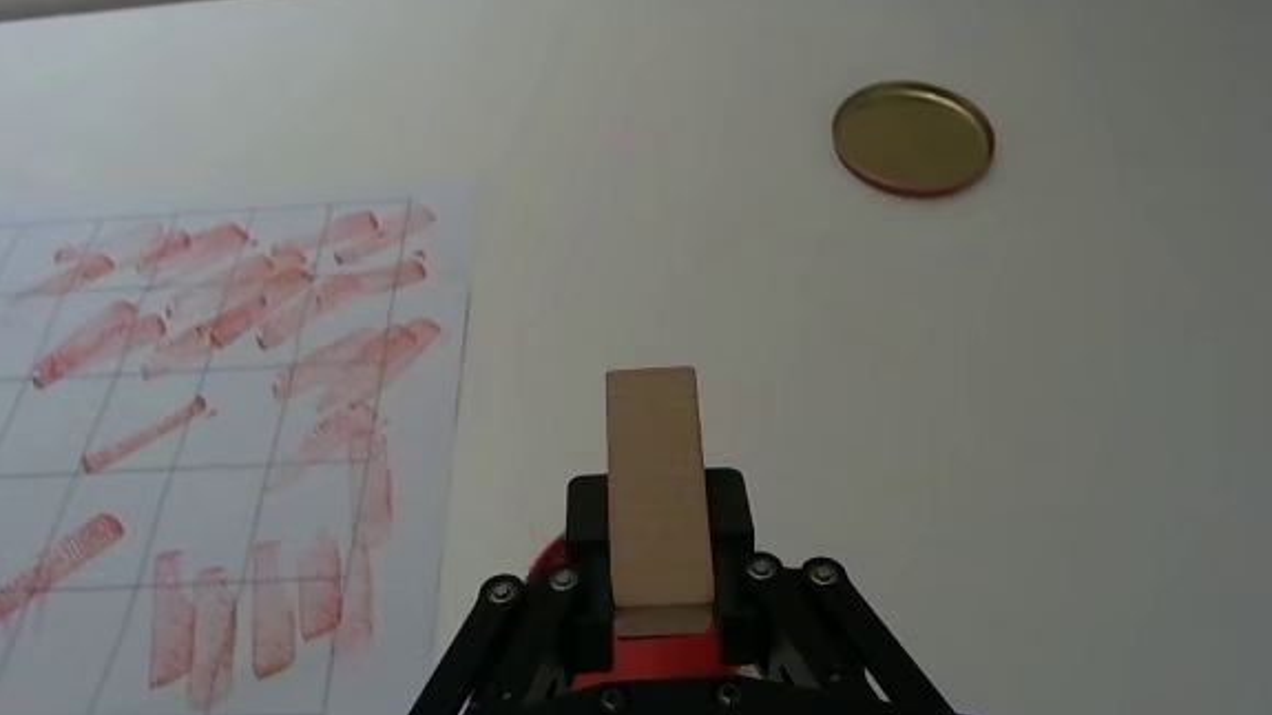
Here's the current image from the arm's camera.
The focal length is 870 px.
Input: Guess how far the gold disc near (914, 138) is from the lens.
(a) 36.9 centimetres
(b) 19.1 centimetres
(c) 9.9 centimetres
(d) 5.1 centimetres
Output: a
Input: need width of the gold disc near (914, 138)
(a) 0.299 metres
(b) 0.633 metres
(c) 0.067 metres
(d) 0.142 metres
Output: c
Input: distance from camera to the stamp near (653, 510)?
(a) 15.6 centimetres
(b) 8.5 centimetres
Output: a
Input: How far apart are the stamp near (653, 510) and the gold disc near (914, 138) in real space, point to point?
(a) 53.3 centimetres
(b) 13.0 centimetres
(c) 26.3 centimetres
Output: c
